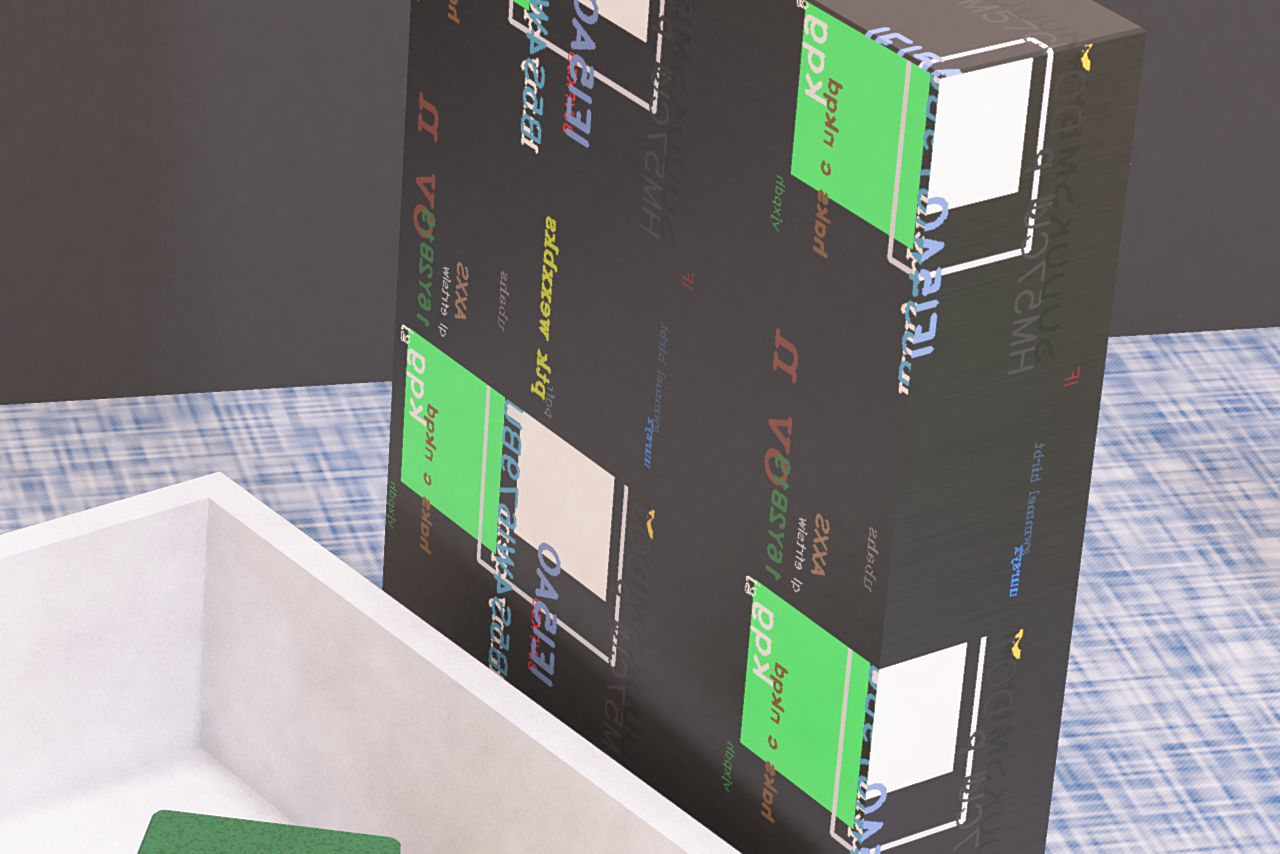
Depth reading at point 696,567? Reply in plain English. 1.081 metres, roughly.
Need depth of point 129,524 from the camera. Reply in plain English. 1.190 metres from the camera.
Could you check if point 542,810 is closer to the camera than 0.6 metres? Return a boolean. false
How far is point 150,704 from me, looking through this camera? Reply in plain English. I'd estimate 1.219 metres.
